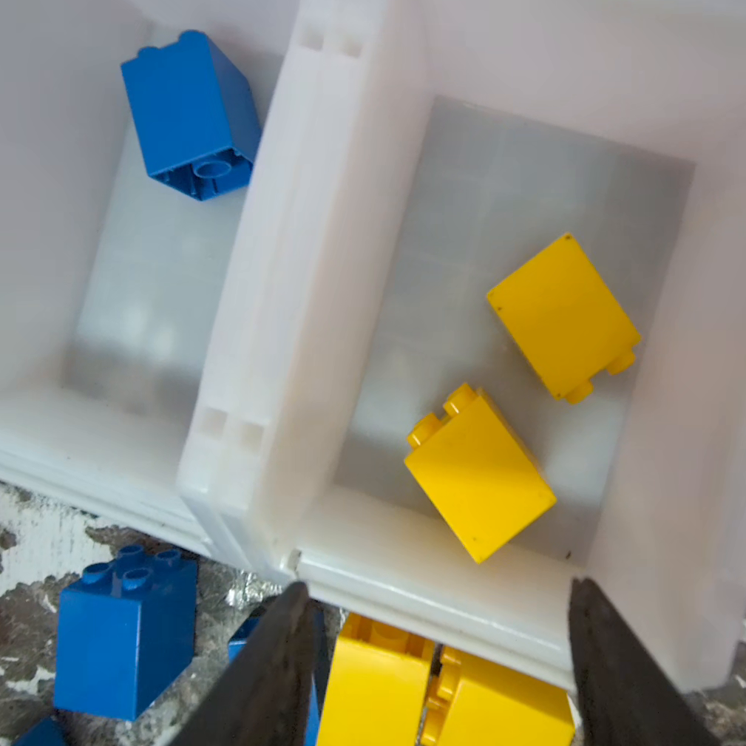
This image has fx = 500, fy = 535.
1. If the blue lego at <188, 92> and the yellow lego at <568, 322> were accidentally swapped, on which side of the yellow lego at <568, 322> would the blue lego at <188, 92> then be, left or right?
right
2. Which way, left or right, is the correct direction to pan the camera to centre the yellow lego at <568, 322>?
right
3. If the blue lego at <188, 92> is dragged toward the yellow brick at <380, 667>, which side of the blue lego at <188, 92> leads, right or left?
right
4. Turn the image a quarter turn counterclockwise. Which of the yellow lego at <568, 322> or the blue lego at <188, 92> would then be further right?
the yellow lego
